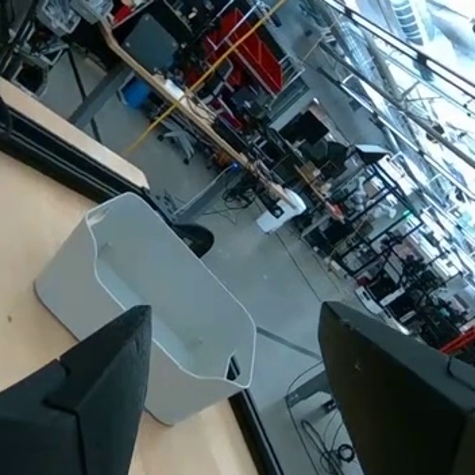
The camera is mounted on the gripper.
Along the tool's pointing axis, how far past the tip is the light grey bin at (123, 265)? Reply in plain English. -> The forward offset of the light grey bin at (123, 265) from the gripper's fingertips along the gripper's pointing direction is 33.8 cm.
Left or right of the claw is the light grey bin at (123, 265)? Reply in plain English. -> Measured against the claw, the light grey bin at (123, 265) lies left.
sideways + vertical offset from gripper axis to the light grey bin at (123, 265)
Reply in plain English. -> To center the light grey bin at (123, 265) on the tool axis, the gripper moves 8.7 cm to the left and 13.0 cm down.
